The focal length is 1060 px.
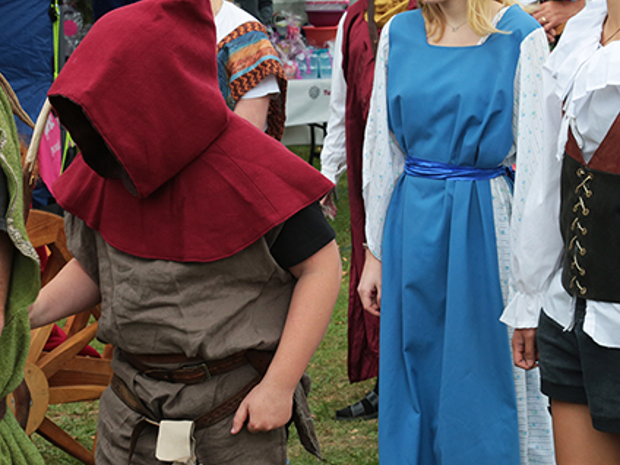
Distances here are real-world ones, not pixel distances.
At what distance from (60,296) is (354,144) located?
207cm

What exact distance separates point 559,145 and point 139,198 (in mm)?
969

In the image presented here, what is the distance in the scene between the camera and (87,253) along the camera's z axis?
7.69 feet

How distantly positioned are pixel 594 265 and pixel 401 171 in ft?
3.34

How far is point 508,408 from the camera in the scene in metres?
2.96

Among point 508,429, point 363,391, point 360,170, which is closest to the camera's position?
point 508,429

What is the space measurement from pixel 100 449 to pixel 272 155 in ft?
2.53

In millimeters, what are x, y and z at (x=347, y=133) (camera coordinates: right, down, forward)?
(149, -394, 4229)

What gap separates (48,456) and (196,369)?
2.37 metres

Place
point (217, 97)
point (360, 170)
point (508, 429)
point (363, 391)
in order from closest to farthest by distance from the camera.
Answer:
point (217, 97), point (508, 429), point (360, 170), point (363, 391)

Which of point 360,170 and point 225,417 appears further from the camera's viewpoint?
point 360,170

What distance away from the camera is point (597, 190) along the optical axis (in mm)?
2270

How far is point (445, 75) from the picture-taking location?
3.00 metres

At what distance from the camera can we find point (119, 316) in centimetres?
220

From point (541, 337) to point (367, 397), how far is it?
2.31 meters

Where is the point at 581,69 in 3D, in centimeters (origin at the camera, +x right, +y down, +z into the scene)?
(59, -36, 231)

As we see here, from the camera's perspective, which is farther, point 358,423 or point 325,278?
point 358,423

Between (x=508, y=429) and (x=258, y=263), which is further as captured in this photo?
(x=508, y=429)

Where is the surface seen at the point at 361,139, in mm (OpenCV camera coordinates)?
(207, -370, 4218)

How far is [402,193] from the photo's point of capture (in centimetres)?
313

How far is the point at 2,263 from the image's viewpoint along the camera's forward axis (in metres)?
1.63

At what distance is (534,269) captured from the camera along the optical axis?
2495 mm

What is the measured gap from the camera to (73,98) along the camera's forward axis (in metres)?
1.95
